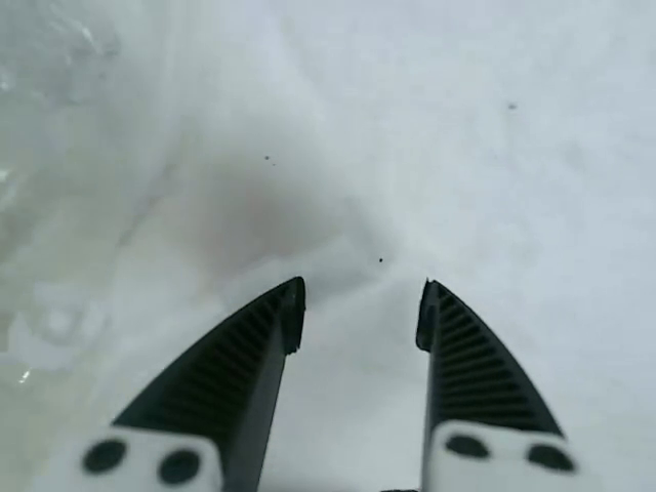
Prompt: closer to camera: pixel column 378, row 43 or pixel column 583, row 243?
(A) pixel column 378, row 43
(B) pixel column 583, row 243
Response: A

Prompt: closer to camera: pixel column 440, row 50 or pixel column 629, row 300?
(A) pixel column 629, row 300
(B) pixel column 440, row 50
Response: B

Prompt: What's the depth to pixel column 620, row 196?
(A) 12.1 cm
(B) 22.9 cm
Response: A

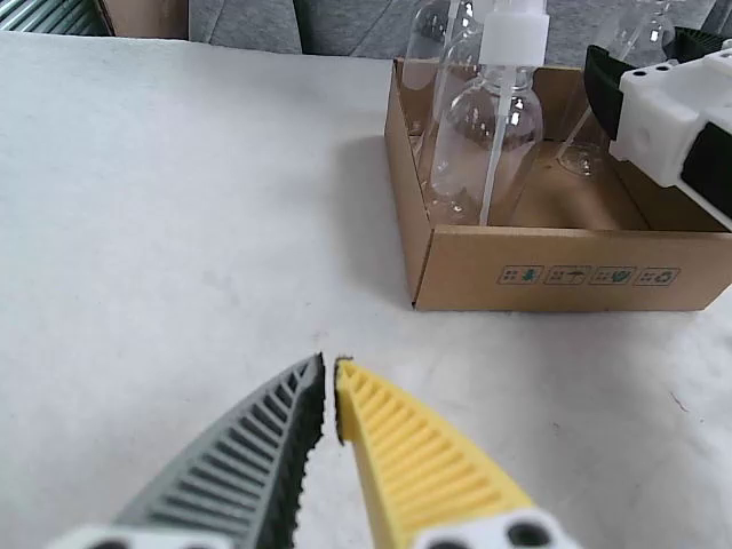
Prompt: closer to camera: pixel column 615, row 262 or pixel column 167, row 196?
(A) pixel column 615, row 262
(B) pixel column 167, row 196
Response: A

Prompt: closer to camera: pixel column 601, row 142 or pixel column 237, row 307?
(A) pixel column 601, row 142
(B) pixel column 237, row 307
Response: B

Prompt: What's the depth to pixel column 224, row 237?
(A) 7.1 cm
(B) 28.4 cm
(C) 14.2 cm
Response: B

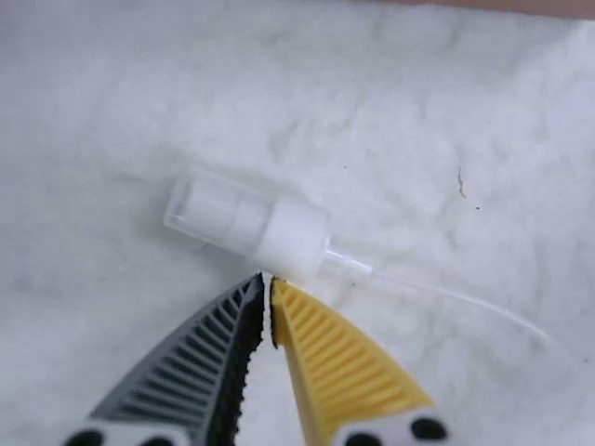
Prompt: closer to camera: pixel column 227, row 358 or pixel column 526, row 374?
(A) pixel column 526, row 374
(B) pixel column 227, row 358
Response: B

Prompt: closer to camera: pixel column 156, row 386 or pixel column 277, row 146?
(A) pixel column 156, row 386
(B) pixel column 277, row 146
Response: A

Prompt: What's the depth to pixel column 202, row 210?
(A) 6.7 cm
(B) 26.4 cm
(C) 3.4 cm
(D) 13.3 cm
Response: D

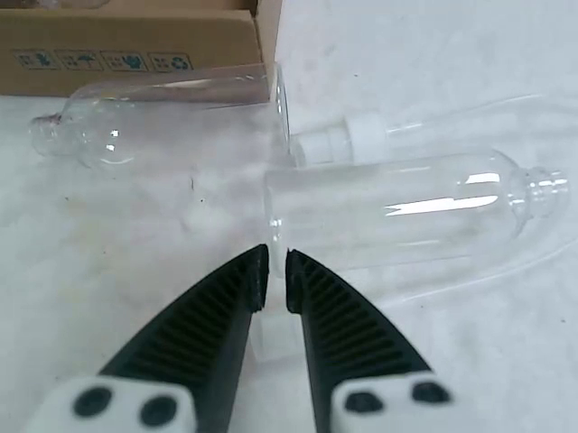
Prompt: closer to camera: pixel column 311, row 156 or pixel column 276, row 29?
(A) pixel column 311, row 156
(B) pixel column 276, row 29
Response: A

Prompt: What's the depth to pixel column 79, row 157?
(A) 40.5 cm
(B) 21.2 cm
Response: B

